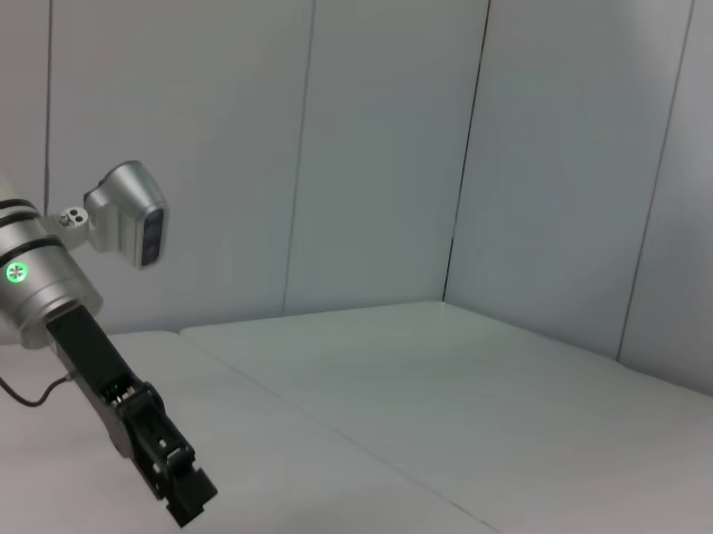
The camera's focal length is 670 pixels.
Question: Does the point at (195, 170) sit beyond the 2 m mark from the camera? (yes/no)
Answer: no

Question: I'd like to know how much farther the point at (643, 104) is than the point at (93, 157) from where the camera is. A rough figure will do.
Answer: ~0.17 m

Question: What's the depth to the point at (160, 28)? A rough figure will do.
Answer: ~0.91 m

